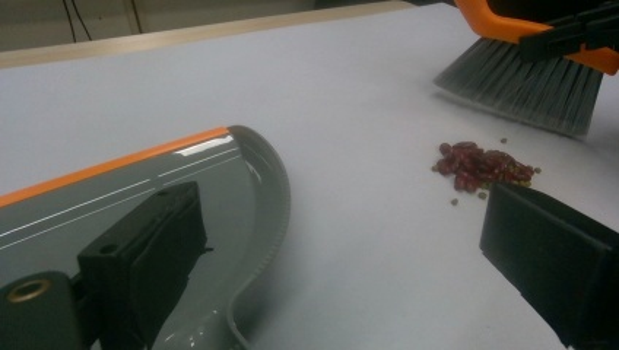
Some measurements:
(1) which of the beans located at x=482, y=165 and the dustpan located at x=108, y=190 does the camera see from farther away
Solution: The beans
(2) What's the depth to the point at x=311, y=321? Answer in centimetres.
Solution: About 15.3 cm
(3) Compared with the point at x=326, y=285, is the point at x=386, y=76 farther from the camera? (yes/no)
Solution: Yes
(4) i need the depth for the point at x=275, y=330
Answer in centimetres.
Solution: About 14.9 cm
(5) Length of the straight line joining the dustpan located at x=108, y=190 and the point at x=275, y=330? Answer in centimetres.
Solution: About 13.5 cm
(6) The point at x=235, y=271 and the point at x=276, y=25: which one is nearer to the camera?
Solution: The point at x=235, y=271
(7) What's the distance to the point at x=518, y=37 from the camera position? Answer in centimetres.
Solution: About 26.5 cm
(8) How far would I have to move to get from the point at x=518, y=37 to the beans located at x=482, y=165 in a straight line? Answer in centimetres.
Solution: About 12.1 cm
